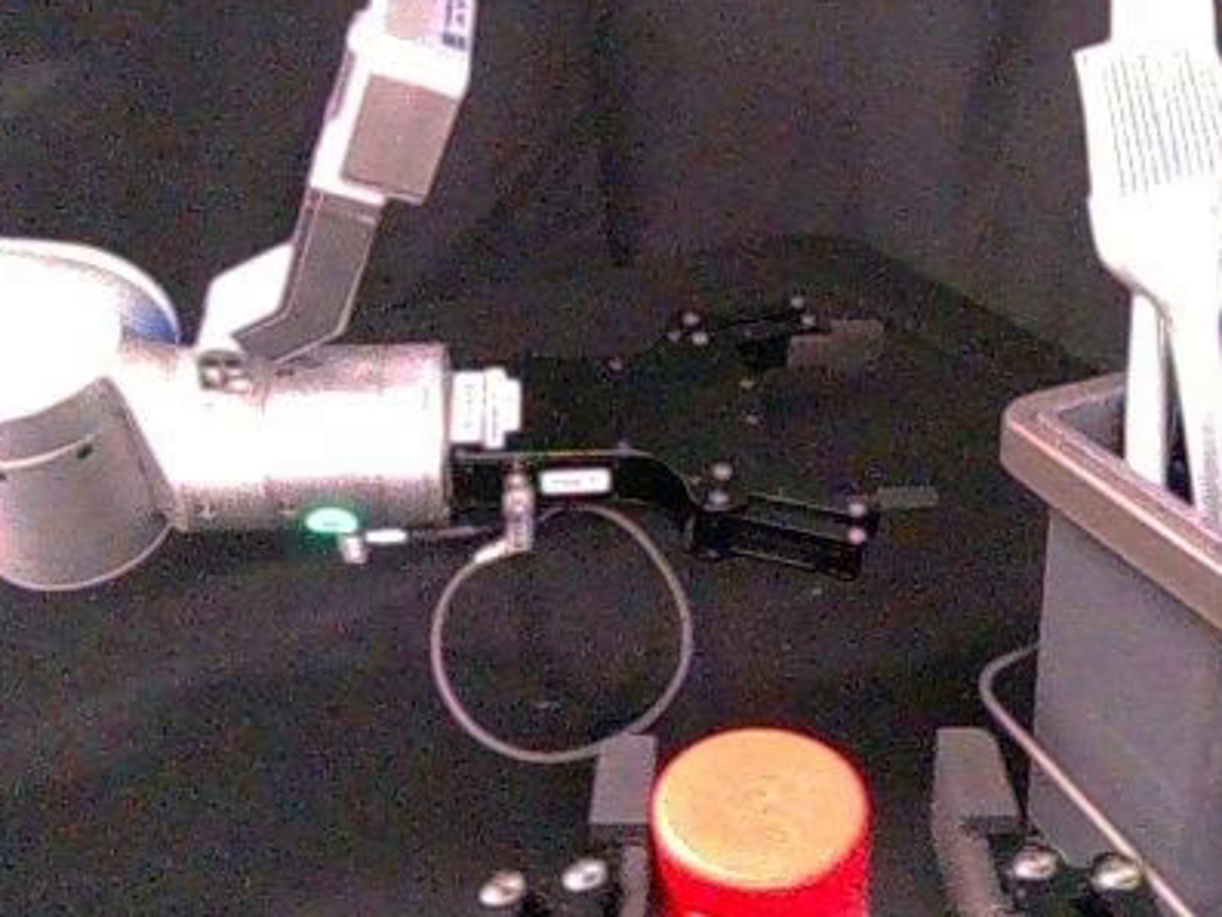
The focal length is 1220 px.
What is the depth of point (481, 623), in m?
0.489
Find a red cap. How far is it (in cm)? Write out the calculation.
Position in the image: (755, 810)
Edges: (660, 867), (866, 867)
Span in the image = 866 - 660 = 206 px
Actual span ≈ 2.3 cm
Depth = focal length · actual span / span in the image = 1220 · 2.3 / 206 = 13.6 cm
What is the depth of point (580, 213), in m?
0.824
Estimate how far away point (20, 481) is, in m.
0.335
